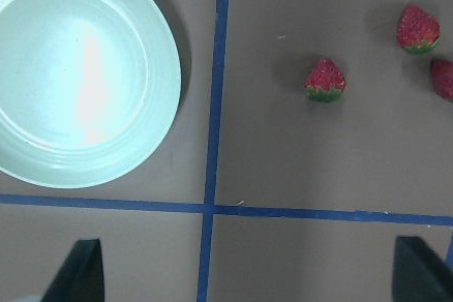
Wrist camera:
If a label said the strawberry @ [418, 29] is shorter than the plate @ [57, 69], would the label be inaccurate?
no
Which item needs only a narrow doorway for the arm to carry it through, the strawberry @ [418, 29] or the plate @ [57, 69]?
the strawberry
